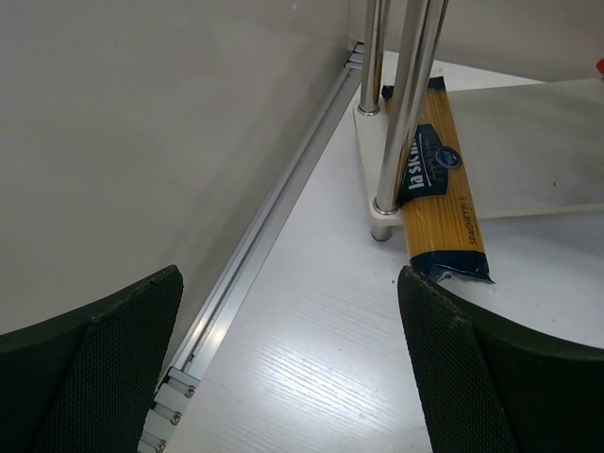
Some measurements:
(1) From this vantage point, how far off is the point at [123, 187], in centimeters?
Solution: About 30.8 cm
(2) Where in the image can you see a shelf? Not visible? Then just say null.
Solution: [408, 105]
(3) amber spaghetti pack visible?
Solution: Yep
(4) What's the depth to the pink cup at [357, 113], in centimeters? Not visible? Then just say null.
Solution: null
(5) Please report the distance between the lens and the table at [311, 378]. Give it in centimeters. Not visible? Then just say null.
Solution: About 39.6 cm
